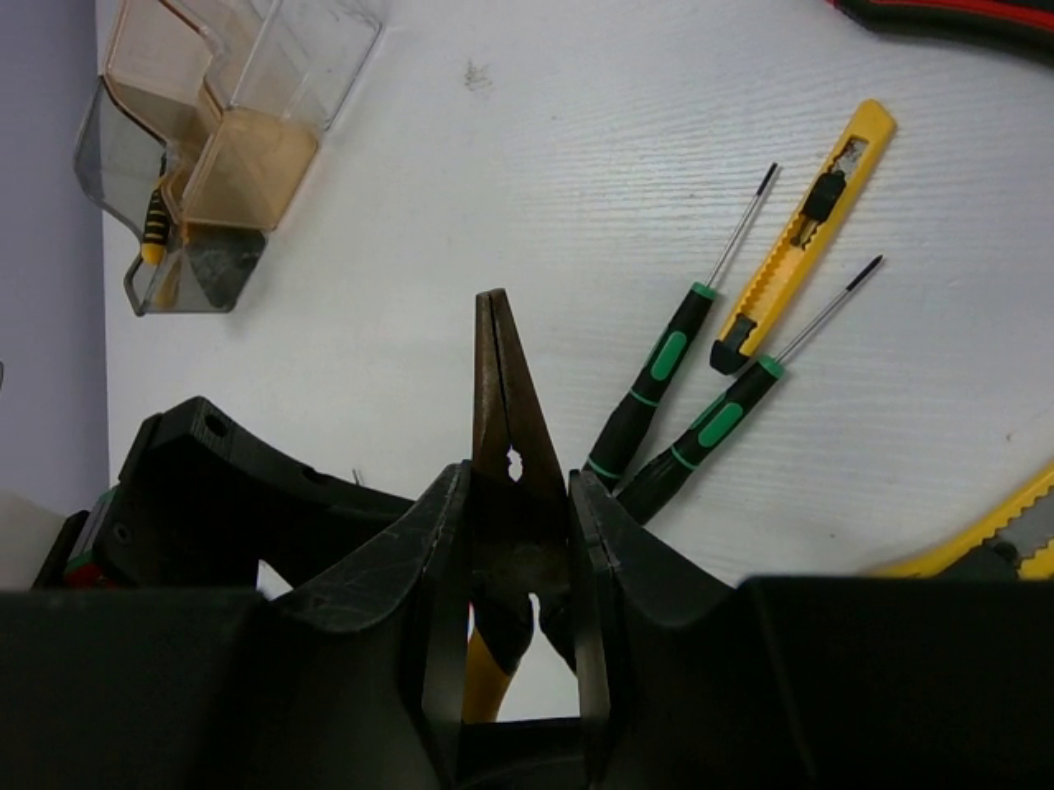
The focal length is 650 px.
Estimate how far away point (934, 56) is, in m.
0.200
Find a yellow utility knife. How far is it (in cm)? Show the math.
Location: (820, 213)
Opposite edges: (721, 371), (885, 110)
Size in the image = √((885 - 721)² + (371 - 110)²) = 308 px
Real size ≈ 10.0 cm
Distance = focal length × real size / size in the image = 650 × 10.0 / 308 = 21.1 cm
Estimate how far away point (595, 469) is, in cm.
26.9
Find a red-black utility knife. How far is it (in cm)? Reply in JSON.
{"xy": [1018, 25], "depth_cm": 17.7}
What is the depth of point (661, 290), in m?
0.262
